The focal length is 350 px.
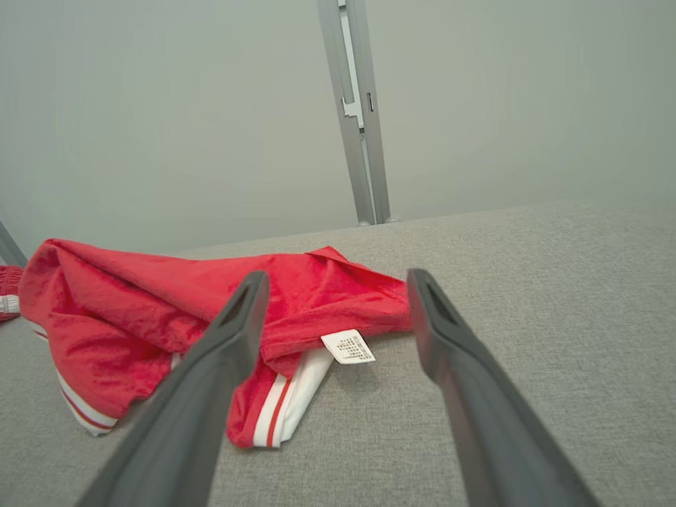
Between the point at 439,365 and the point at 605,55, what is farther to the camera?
the point at 605,55

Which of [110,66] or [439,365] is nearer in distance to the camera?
[439,365]

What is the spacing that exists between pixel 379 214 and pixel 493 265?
459 mm

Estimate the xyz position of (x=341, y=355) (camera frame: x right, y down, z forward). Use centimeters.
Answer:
(0.2, 6.6, 22.5)

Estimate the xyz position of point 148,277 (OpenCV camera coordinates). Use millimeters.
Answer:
(-152, 20, 272)

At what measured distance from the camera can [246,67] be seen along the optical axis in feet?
2.131

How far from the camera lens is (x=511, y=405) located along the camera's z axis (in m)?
0.067

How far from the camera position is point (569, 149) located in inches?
26.23

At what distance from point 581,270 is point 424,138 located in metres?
0.452

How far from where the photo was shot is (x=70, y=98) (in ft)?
2.305

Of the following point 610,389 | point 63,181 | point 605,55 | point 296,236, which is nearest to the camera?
point 610,389

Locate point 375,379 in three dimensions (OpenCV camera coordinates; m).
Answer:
(0.026, 0.088, 0.243)

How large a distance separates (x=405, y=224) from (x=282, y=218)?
40.7 cm

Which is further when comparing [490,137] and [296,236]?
[490,137]

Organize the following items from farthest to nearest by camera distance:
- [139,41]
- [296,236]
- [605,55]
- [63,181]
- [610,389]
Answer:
[63,181]
[139,41]
[605,55]
[296,236]
[610,389]

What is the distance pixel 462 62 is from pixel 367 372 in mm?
592

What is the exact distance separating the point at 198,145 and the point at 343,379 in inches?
25.83

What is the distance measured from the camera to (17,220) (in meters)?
0.870

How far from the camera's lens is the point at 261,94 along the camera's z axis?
2.203ft

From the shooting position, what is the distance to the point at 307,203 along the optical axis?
0.775 meters

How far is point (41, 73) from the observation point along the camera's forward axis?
0.681 meters

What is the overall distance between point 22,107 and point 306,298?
2.888 feet

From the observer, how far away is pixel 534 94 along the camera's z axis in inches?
24.66
